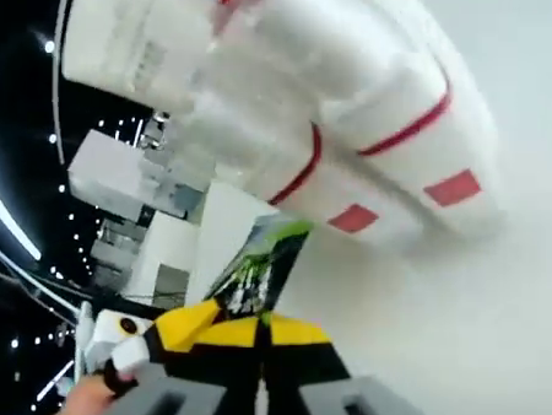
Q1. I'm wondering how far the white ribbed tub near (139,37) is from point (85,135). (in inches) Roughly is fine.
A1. Approximately 217 in.

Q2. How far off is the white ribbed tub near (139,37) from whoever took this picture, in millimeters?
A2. Roughly 64 mm.

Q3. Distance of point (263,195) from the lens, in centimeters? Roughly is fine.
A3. 8 cm, roughly.

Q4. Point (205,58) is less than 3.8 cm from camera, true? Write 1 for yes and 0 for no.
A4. 0

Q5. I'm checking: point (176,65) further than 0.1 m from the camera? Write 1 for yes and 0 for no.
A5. 0

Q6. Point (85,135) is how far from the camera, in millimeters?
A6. About 3917 mm from the camera.

